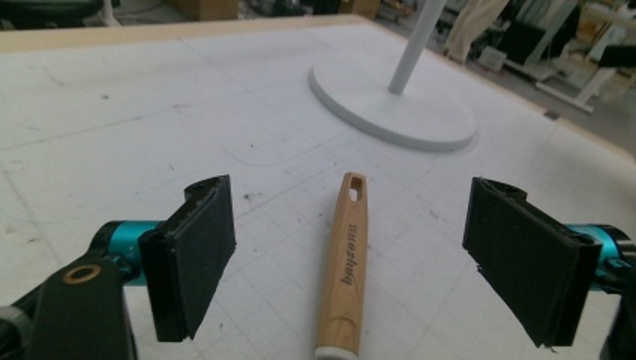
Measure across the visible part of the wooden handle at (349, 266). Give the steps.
Real size: about 2.1 cm
Edge pixels: (328, 264), (365, 268)
Size in pixels = sqrt((365 - 328)^2 + (268 - 264)^2) = 37 px
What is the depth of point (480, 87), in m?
0.53
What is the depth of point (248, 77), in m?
0.35
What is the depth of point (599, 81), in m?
2.81
